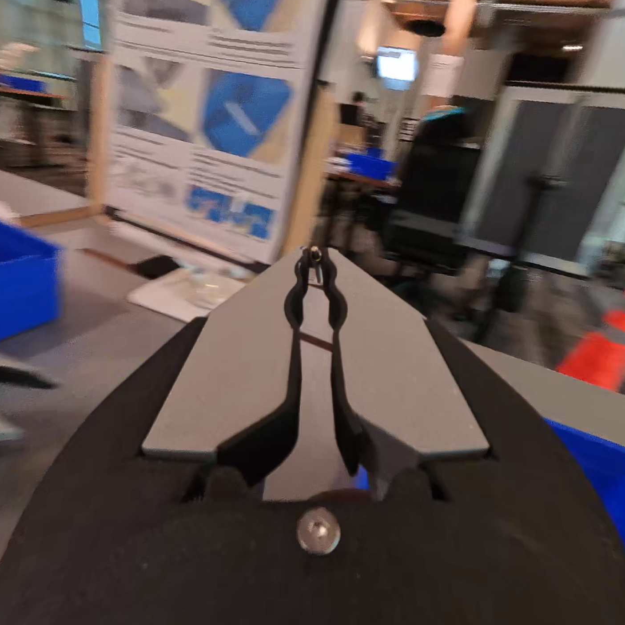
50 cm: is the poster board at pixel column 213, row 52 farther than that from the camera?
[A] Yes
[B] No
B
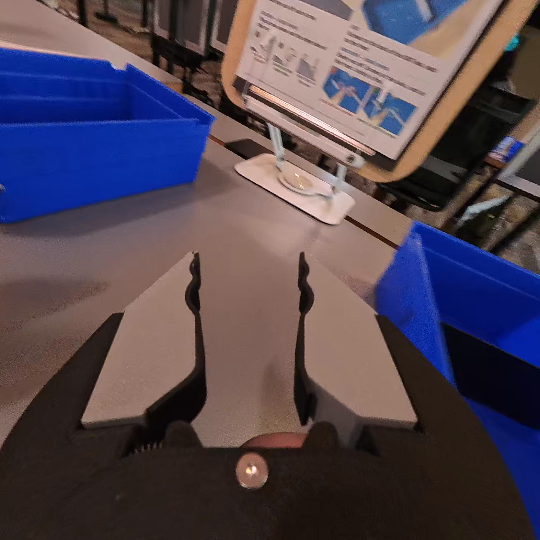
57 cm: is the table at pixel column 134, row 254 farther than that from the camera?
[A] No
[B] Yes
A
